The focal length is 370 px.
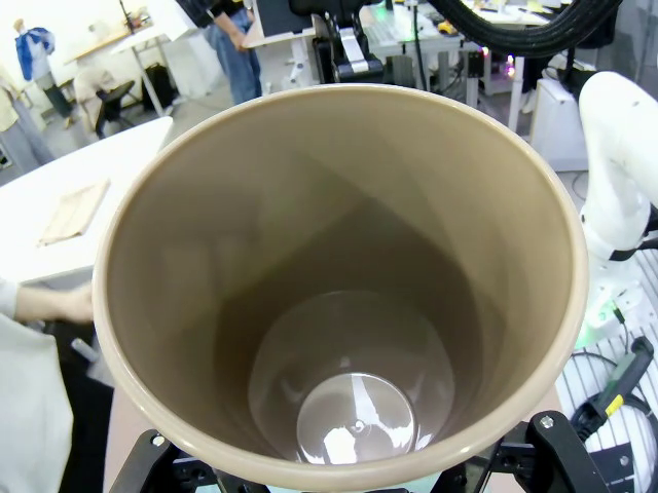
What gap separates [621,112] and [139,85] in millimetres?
3441

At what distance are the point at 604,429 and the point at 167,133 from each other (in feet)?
3.993

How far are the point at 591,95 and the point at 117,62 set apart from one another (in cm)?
339.7

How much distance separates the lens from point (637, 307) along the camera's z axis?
1.745 feet

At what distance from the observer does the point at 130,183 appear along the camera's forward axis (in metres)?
0.833

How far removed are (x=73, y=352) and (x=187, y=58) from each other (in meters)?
2.399

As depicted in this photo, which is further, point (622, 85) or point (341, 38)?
point (622, 85)

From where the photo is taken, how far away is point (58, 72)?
9.794 feet

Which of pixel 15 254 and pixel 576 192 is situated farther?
pixel 576 192

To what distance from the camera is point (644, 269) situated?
597 millimetres

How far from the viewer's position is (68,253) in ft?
2.401

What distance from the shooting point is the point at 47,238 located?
792mm

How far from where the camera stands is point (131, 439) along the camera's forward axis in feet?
1.366

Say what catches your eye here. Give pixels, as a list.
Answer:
- tan cup (350, 309)

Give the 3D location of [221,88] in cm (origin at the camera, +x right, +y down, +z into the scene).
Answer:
(-89.5, -138.6, 288.4)

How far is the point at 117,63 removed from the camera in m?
2.587

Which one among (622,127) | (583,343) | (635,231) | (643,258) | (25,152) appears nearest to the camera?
(622,127)

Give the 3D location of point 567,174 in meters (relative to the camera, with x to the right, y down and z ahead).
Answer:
(1.421, -0.463, 1.869)
